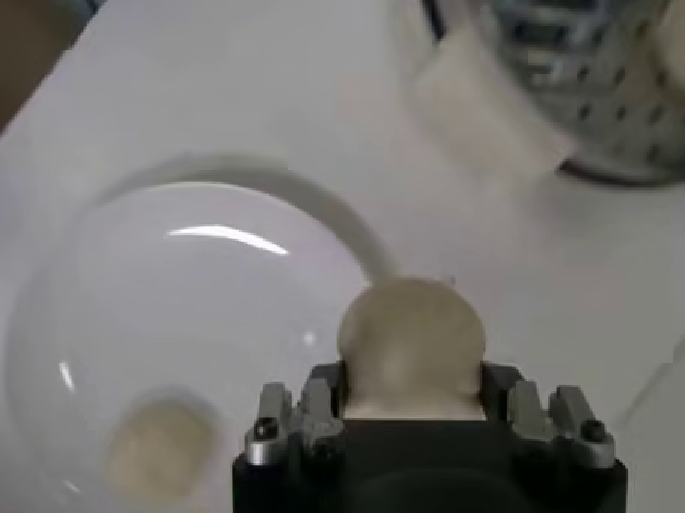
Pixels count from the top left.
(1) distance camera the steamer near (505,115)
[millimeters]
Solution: 242
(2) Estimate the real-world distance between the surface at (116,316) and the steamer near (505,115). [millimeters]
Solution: 351
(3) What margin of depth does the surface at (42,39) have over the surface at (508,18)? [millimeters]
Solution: 815
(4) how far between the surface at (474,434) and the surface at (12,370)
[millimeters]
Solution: 411
